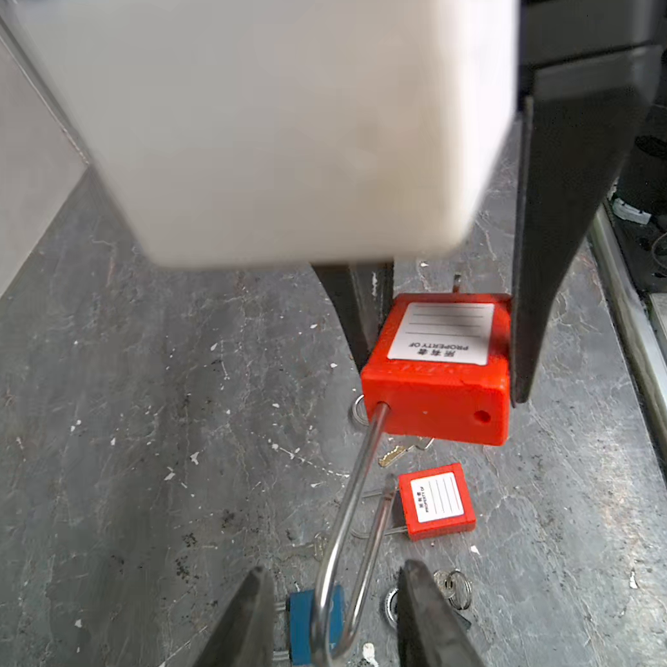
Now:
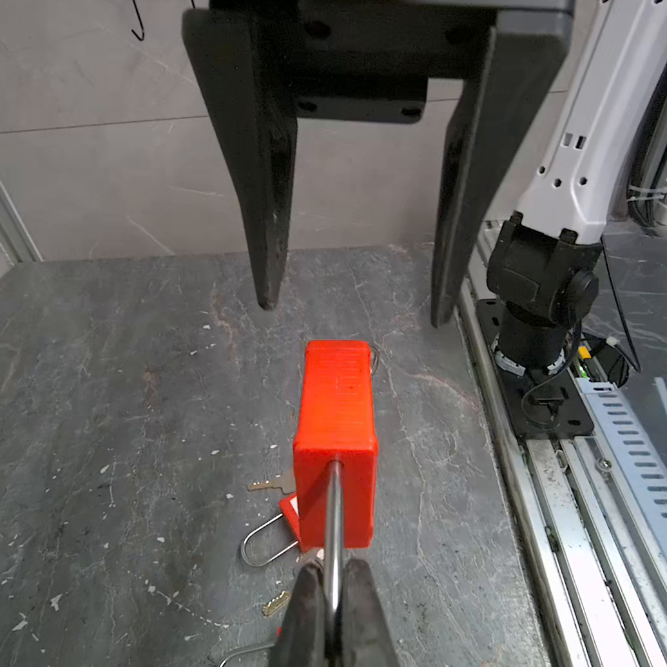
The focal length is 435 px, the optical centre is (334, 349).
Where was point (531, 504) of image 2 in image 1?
[655, 360]
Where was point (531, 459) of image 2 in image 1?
[656, 314]
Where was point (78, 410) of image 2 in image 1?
[179, 295]
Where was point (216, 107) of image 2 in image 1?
moved
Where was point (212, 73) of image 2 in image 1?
moved
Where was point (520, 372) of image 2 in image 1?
[644, 220]
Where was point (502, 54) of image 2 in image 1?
moved
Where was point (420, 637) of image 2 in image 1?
[536, 484]
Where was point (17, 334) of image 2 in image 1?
[108, 229]
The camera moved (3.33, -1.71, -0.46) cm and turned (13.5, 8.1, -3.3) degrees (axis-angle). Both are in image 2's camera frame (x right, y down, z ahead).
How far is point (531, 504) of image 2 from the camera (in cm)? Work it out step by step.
Same point in image 1: (655, 360)
Lens distortion: small, but non-square pixels can throw off triangulation
Estimated depth ≈ 35.4 cm
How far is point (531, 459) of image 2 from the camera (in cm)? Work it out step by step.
Same point in image 1: (656, 314)
Lens distortion: small, but non-square pixels can throw off triangulation
Estimated depth ≈ 38.4 cm
